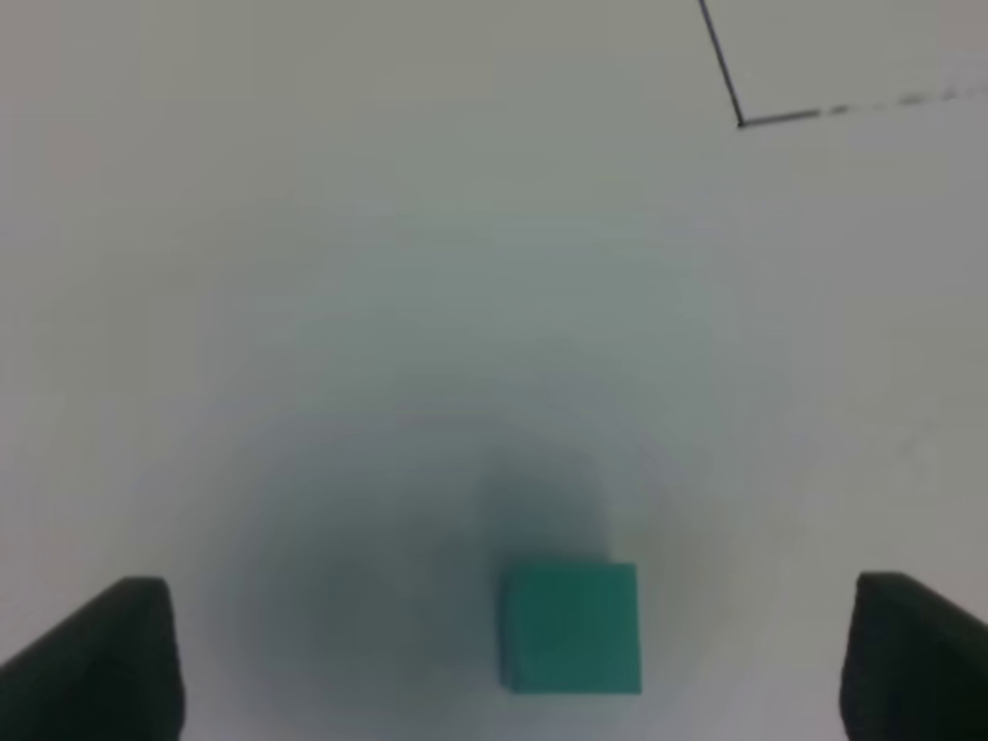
How far apart sideways are the gripper tips and the teal cube, and in what direction? The lateral offset of the teal cube from the gripper fingertips is 1.7 cm right.
Quick one: depth of the teal cube? The teal cube appears at a camera distance of 28.9 cm.
Gripper-frame vertical error to the teal cube? According to the wrist camera, the teal cube sits relative to the claw's center line at 10.4 cm down.
